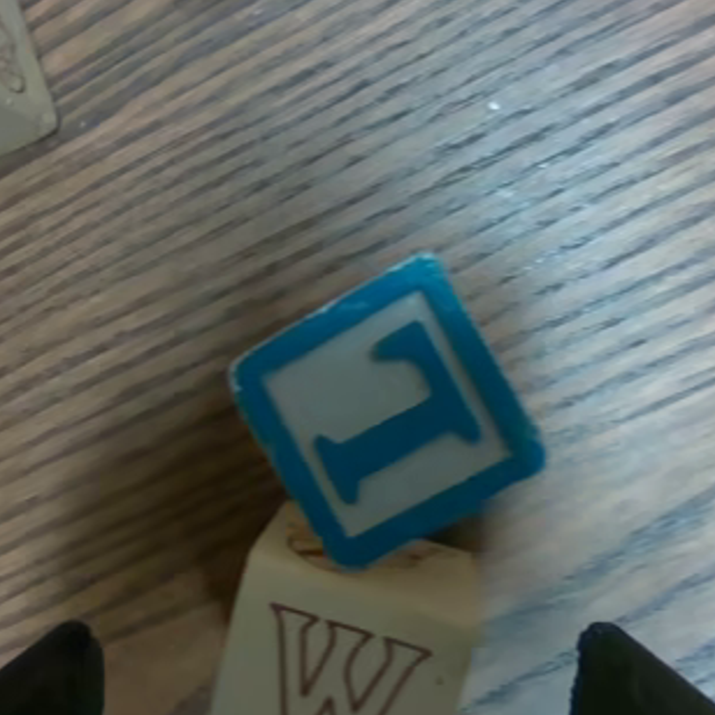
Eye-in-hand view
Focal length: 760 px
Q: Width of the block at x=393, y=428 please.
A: 29mm
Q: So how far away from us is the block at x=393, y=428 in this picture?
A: 90mm
